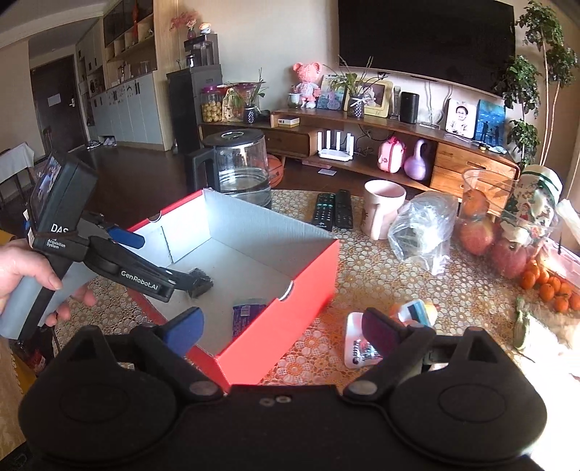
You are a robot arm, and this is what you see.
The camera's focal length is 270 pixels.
Tell me how far into the scene the spot at pixel (x=244, y=223) sits, measured from the camera. No need to be exact. Don't use digits.
Answer:
seventeen inches
Which is the more faraway one, the spot at pixel (x=294, y=23) or the spot at pixel (x=182, y=36)?
Answer:
the spot at pixel (x=182, y=36)
Compute the depth of the spot at pixel (x=375, y=357) in camera coordinates. No need to be exact. Don't use digits.
Answer:
twelve inches
Tell me how much more distant the spot at pixel (x=279, y=63) is than the spot at pixel (x=481, y=72). No need to be exact. Don't use digits.
Answer:
thirty-two inches
I want to know how far the spot at pixel (x=513, y=258) is from the camera. No need to be exact. Don't use digits.
Answer:
fifteen inches
What is the direct line distance between the spot at pixel (x=375, y=357) and the spot at pixel (x=513, y=258)? No need to be exact. Don't use digits.
Answer:
fourteen inches
